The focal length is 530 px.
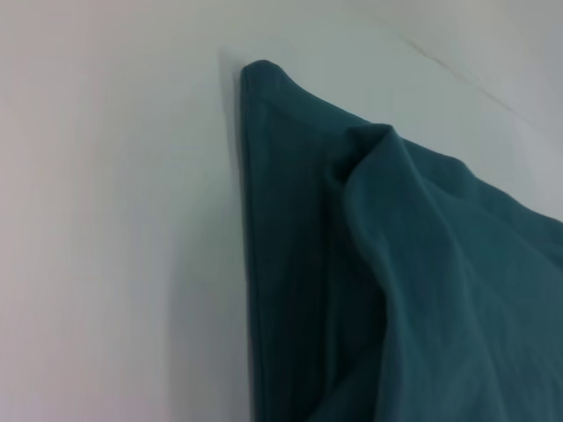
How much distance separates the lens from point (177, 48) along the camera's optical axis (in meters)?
0.245

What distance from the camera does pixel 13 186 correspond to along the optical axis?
0.173m

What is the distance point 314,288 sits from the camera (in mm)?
240

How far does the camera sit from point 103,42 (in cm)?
21.8

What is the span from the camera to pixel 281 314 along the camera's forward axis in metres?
0.222

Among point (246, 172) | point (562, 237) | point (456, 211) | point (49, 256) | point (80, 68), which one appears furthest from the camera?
point (562, 237)

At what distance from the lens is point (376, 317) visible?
23.3 cm

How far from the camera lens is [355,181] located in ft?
0.825

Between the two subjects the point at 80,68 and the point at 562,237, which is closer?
the point at 80,68

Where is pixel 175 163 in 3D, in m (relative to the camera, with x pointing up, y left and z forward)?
(0.021, 0.041, 0.219)

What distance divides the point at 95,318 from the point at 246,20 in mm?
183

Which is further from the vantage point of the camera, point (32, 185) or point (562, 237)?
point (562, 237)

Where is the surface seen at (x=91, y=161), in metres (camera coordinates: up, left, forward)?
(0.019, 0.066, 0.193)

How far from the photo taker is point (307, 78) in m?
0.303

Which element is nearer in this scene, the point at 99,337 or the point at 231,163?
the point at 99,337

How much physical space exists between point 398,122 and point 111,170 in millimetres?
213

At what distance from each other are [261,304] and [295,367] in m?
0.029

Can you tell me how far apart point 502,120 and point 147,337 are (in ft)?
1.320

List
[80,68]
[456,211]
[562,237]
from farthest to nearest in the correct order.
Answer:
[562,237], [456,211], [80,68]

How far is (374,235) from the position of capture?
241 mm

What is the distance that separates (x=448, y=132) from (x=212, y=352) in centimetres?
27.2

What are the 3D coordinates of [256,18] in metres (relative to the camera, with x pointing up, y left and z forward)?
(0.107, 0.011, 0.293)

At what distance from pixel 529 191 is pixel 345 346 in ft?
0.973
